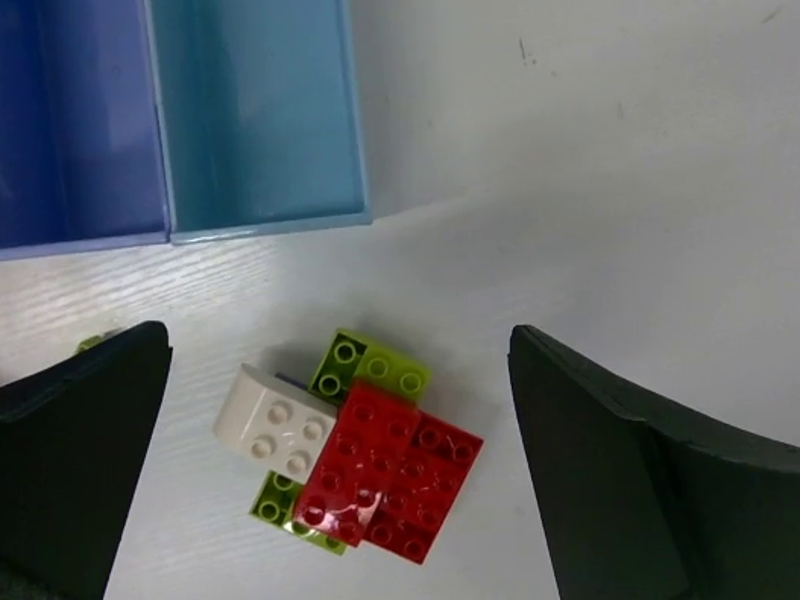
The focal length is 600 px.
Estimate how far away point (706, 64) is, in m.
0.290
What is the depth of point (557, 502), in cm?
11.4
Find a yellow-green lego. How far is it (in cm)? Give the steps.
Location: (354, 356)
Edge pixels: (323, 357), (415, 401)
Size in pixels = √((415 - 323)² + (401 - 357)²) = 102 px
Real size ≈ 4.6 cm
Distance from the camera = focal length · real size / size in pixels = 600 · 4.6 / 102 = 27.1 cm
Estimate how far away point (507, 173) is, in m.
0.291
